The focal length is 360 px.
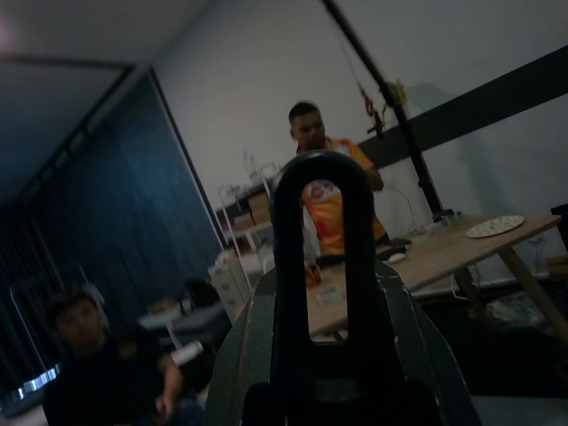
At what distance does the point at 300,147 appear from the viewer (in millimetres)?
1579

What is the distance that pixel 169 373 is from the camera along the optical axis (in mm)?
1352

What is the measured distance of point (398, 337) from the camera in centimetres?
7.8

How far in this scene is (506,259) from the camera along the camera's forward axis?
110.7 centimetres

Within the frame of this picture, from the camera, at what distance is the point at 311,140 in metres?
1.456

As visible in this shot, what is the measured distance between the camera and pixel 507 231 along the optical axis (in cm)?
109.8

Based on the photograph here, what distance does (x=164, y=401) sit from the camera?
1178 mm

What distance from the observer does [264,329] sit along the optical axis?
7.8 cm

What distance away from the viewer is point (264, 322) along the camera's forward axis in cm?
7.9
